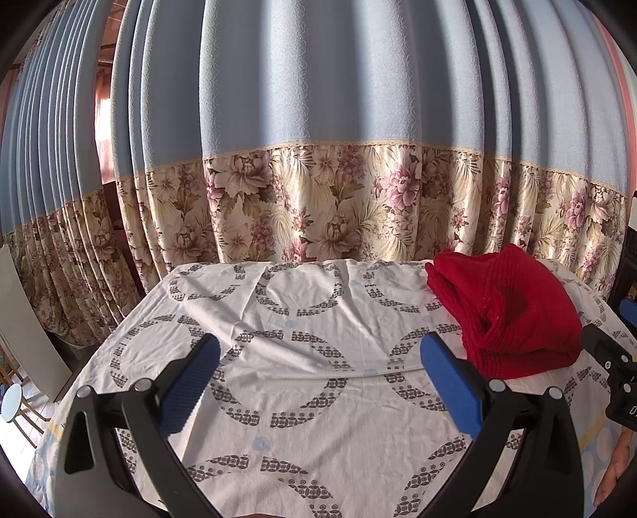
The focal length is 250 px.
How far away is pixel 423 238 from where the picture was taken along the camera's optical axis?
0.699 m

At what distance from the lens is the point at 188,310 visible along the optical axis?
37.4cm

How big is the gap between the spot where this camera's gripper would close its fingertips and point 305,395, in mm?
152

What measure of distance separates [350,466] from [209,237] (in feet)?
2.477

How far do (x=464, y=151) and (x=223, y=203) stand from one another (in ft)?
2.095

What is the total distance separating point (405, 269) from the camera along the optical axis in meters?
0.461

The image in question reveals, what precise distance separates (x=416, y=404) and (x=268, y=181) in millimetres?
625

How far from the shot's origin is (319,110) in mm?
482

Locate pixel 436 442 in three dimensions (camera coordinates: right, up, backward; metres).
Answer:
(0.112, -0.171, -0.166)

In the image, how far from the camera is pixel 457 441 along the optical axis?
160mm

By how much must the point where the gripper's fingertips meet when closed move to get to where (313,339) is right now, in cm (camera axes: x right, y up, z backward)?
(-0.8, -6.8, -18.4)

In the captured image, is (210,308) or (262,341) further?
(210,308)

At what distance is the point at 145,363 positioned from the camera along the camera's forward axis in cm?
26.2

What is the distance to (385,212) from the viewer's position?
577mm

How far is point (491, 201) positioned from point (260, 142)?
2.146 feet

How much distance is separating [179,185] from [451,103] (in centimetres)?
79.0

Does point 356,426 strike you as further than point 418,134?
No

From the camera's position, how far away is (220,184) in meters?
0.586

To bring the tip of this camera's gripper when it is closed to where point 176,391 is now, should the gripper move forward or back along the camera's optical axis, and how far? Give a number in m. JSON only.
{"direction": "back", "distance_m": 0.069}

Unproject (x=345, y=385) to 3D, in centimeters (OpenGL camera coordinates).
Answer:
(2.9, -13.6, -24.5)

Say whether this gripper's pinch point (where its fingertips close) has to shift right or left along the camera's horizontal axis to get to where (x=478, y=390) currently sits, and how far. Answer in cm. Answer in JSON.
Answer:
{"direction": "right", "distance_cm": 5.2}

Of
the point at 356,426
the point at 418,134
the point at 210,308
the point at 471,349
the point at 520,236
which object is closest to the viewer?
the point at 356,426

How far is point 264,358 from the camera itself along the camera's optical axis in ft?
0.922

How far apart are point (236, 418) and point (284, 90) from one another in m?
0.612

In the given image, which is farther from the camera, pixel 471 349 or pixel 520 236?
pixel 520 236

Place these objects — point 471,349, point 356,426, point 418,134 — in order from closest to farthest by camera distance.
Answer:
point 356,426 → point 471,349 → point 418,134

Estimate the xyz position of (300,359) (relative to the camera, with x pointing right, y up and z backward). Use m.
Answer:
(-0.022, -0.116, -0.276)
